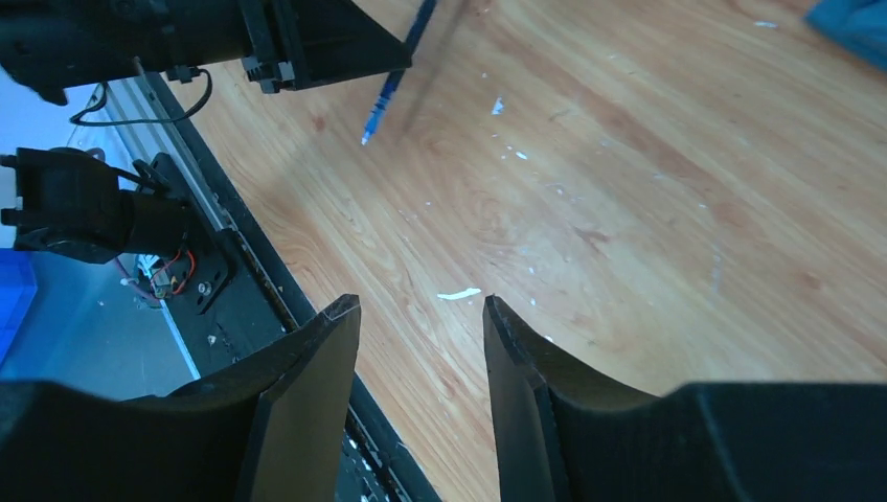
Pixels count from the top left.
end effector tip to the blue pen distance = 252 mm
